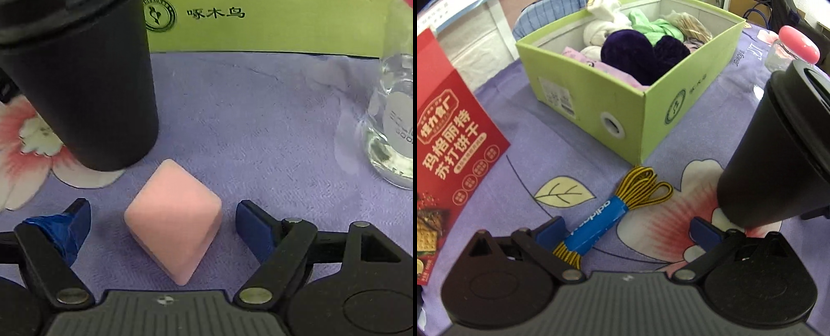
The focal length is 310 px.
From the camera's point of view, which is nearer: the black lidded cup @ (x=79, y=57) or the spot at (x=187, y=10)? -> The black lidded cup @ (x=79, y=57) is the nearer one.
Depth estimate for the pink foam block @ (x=172, y=228), please. In inches, please. -> About 4.6 inches from the camera.
Work out how far the spot at (x=128, y=33) is from the camera's viewpoint. In inches, please. -> The camera is 5.0 inches from the spot at (x=128, y=33).
Estimate the extra distance from the camera to the spot at (x=5, y=47) compared with the spot at (x=274, y=316). In inches, please. -> 2.0 inches, approximately.
